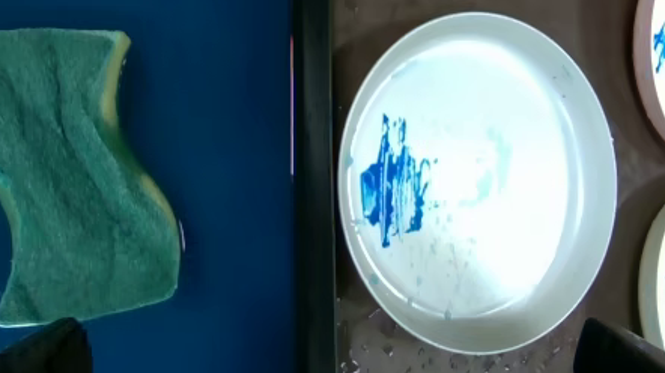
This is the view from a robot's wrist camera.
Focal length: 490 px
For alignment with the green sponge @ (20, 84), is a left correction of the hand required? Yes.
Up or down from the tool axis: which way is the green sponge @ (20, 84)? Up.
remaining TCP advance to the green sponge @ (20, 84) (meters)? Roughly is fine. 0.10 m.
